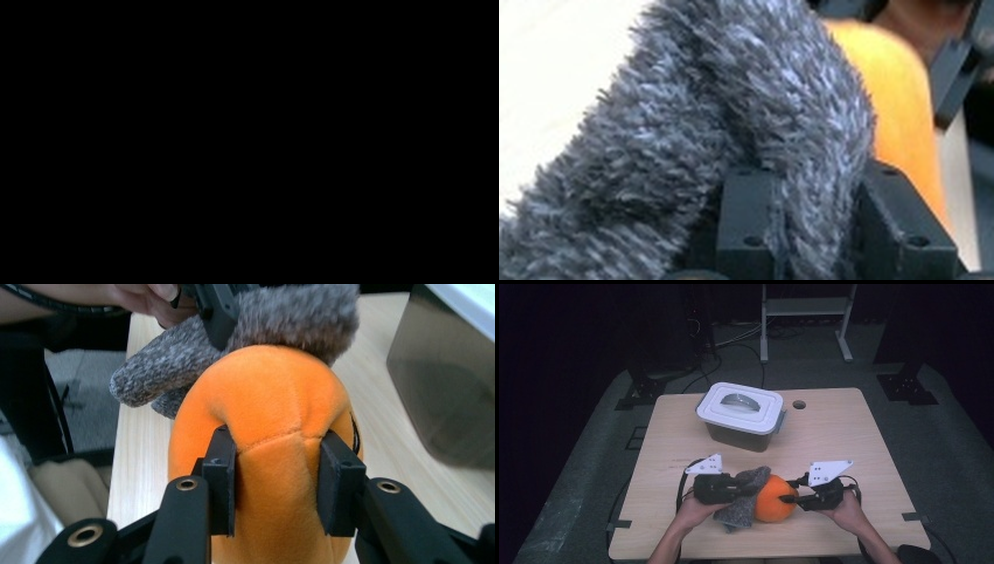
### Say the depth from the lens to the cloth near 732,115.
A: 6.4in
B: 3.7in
B: 3.7in

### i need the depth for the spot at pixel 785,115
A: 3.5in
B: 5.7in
A: 3.5in

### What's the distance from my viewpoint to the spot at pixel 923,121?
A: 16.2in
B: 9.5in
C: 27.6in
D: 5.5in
D: 5.5in

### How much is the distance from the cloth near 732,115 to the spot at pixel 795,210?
0.8in

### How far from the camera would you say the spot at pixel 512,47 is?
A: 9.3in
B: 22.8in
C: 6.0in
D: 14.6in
D: 14.6in

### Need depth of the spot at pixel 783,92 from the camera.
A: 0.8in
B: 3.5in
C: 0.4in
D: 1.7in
B: 3.5in

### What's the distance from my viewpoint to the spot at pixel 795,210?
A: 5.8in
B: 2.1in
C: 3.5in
C: 3.5in

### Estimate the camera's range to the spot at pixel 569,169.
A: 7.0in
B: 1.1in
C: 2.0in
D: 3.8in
D: 3.8in

